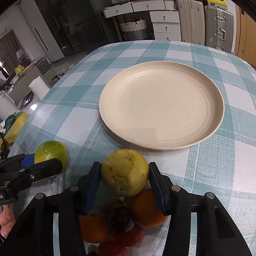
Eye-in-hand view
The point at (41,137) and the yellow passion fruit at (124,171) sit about 9.1 in from each other.
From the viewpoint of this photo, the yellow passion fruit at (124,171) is 3.8 in away.
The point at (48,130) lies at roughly 8.9 in from the camera.
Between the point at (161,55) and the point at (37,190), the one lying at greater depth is the point at (161,55).
